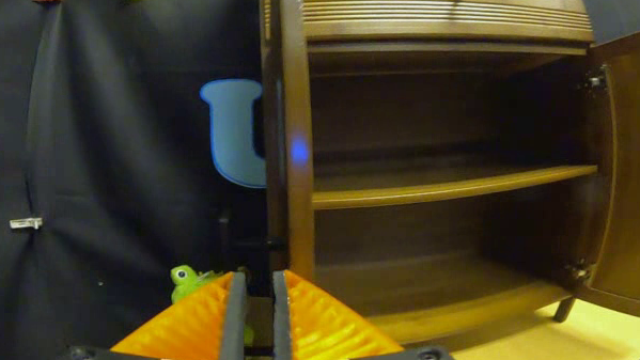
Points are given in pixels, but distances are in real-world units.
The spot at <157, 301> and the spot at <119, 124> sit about 58.3 cm from each other.
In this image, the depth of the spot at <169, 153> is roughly 81.1 cm.
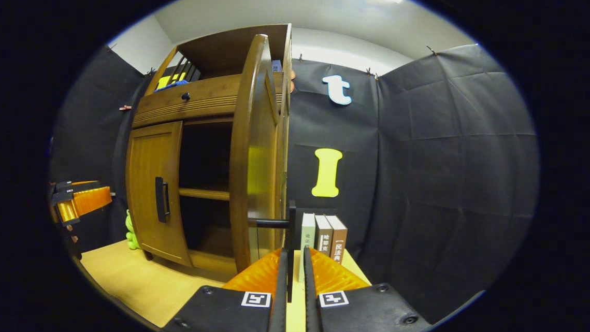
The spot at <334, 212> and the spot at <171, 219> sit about 90.9 cm from each other.
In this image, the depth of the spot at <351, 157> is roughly 100.9 cm.
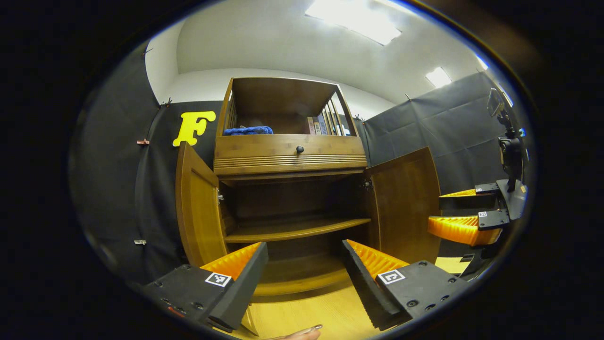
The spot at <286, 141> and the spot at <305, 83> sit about 47.9 cm from each other.
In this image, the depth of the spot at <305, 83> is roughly 69.8 cm.
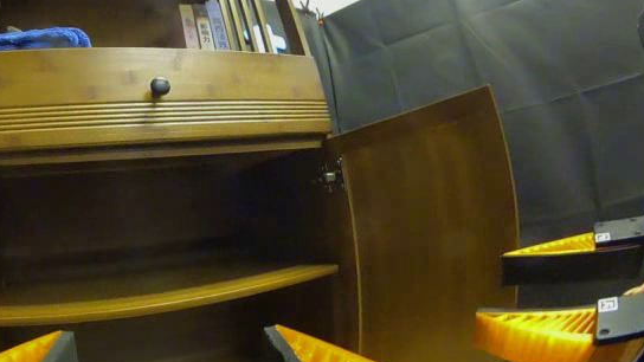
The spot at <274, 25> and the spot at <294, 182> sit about 85.8 cm from each other.
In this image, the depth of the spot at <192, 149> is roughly 46.8 cm.
